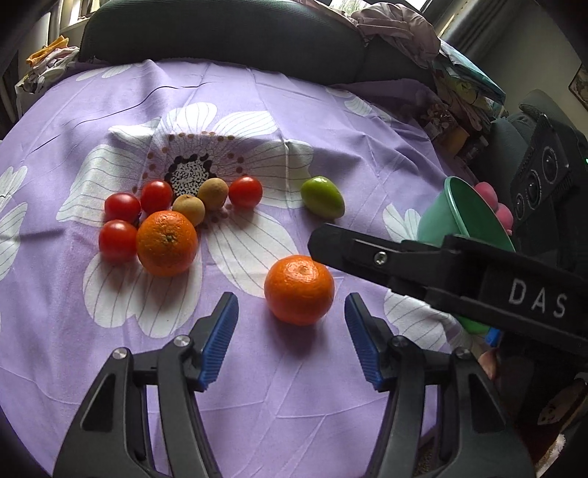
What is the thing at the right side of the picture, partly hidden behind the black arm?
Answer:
It is a green bowl-like container.
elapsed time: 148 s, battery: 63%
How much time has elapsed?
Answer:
The elapsed time is 148 seconds.
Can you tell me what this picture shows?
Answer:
A black robotic gripper is held above a purple flowered cloth with small round fruits and vegetables on it.
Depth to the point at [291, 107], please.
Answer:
It's 30.8 centimetres away.
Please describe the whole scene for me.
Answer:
A purple cloth printed with big white flowers is spread out, with several round, colourful items lying on it. Black gripper parts fill the foreground, and a green container sits off to the right. Some bundled fabrics and dark furniture can be seen in the background.
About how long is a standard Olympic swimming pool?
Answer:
50 metres
